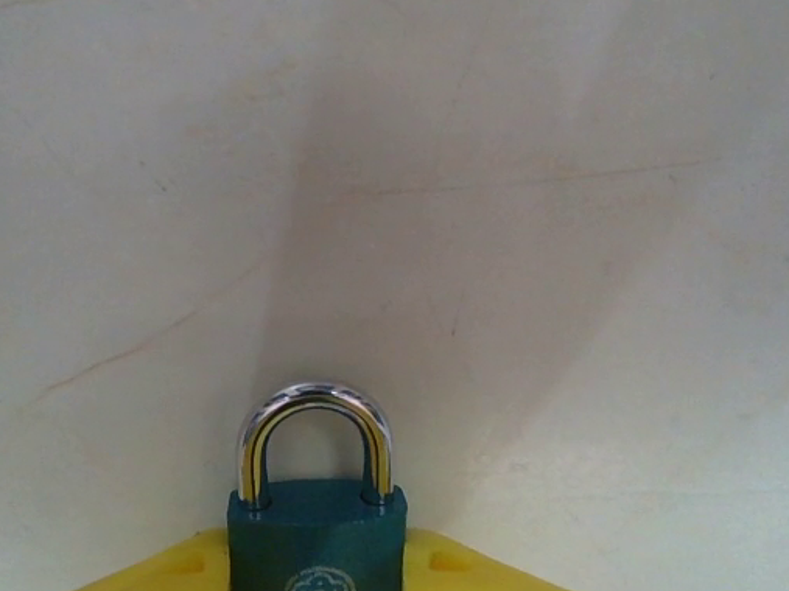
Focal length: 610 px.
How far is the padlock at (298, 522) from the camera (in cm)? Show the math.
True size ≈ 2.4 cm
Edge pixels: (227, 522), (405, 522)
Size in pixels = 405 − 227 = 178 px
Distance = focal length × true size / size in pixels = 610 × 2.4 / 178 = 8.2 cm
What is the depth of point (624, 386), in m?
0.091
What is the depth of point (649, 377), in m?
0.091
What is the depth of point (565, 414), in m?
0.091
